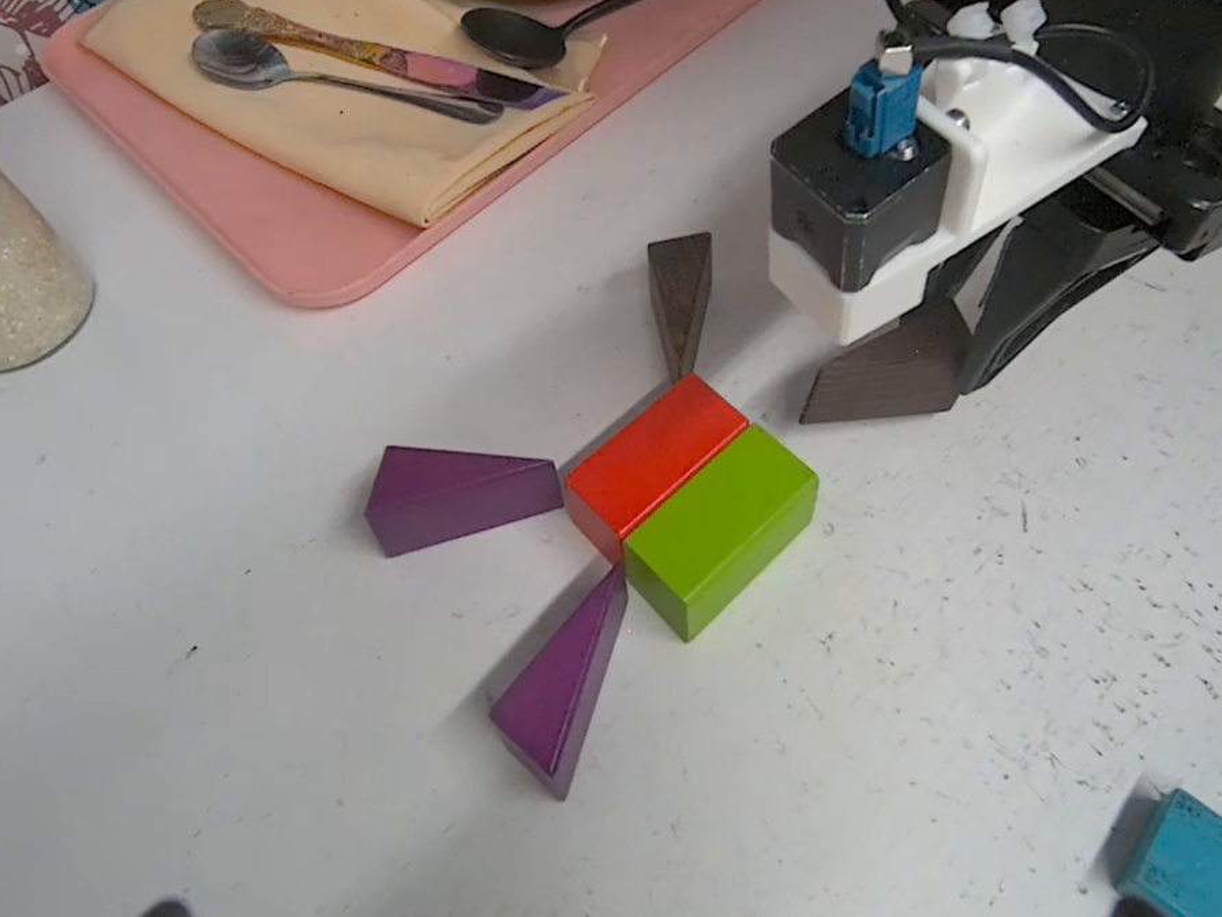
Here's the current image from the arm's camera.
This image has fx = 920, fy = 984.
(1) Does the green brick fit in 1 cm of space side to side? True or false?
Solution: false
(2) Tell me the distance between the camera and the green brick. A rough figure will do.
Solution: about 29 cm
(3) Need to know how long the green brick is before moving on. A rough figure will do.
Solution: about 6 cm
